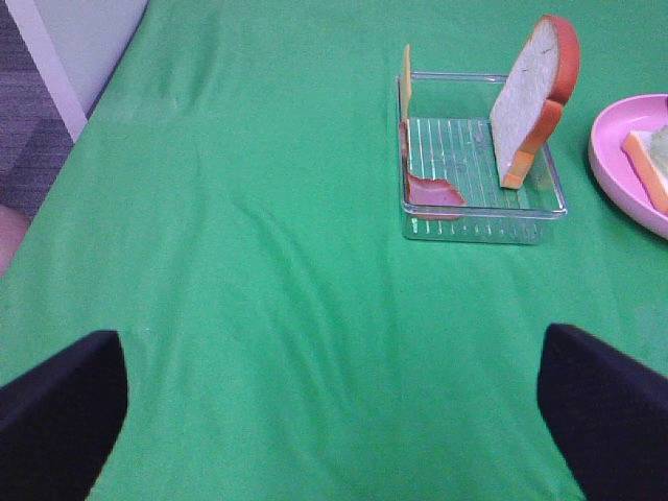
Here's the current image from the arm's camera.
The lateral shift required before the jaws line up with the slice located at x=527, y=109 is 7.0 inches right.
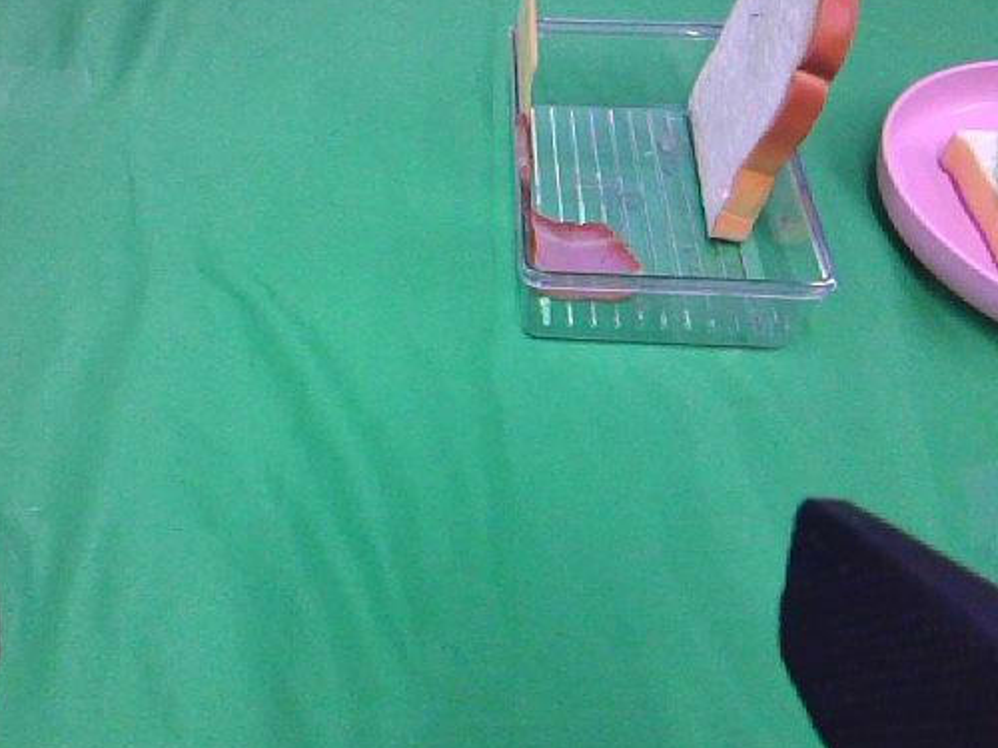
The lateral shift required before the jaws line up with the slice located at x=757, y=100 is 7.0 inches right.
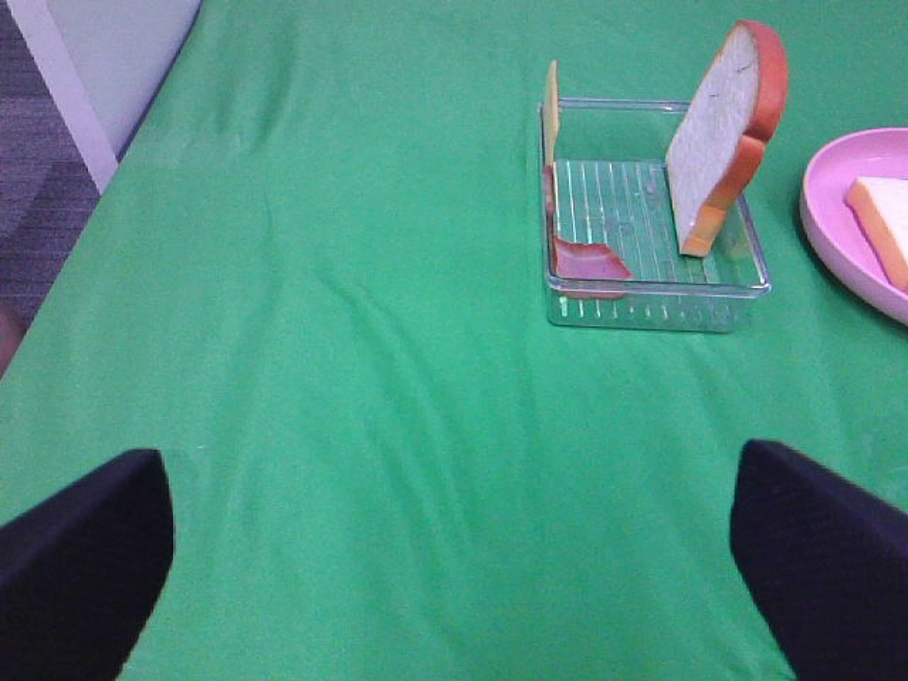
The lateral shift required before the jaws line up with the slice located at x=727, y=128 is 7.1 inches right.
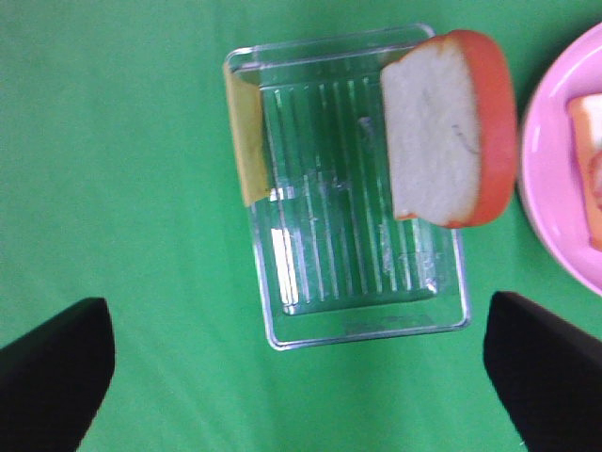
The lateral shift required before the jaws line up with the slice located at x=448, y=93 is 3.0 inches right.
